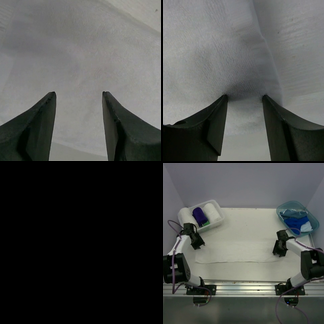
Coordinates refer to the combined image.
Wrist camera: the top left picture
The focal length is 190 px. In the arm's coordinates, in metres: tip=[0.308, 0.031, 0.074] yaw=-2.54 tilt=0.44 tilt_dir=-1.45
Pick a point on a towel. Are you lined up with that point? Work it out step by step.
Towel: pixel (126, 65)
Spot straight below the gripper: (69, 59)
Gap right in the picture ≈ 0.067 m
Gap up in the picture ≈ -0.014 m
Picture right, in the arm's axes = (cos(yaw), sin(yaw)) = (cos(-2.54), sin(-2.54)) = (-0.824, -0.566)
Picture up, in the arm's axes = (-sin(yaw), cos(yaw)) = (0.566, -0.824)
Move = gap right * picture right + gap up * picture up = 0.067 * (-0.824, -0.566) + (-0.014) * (0.566, -0.824) = (-0.063, -0.026) m
New position = tip + move = (0.308, 0.031) + (-0.063, -0.026) = (0.245, 0.005) m
Distance to move = sqrt((-0.063)^2 + (-0.026)^2) = 0.068 m
Lined up (within 0.02 m)? 0.068 >= 0.02, so no
